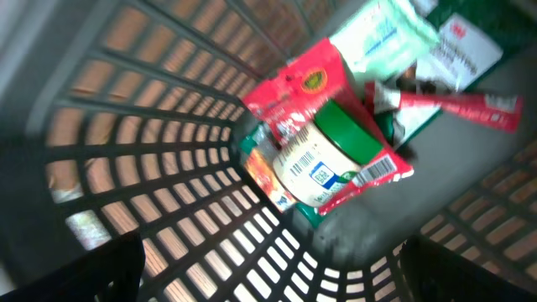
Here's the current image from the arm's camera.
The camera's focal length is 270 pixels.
Projected onto the approach axis, the distance from the fingertips to the jar comes to 130 mm.
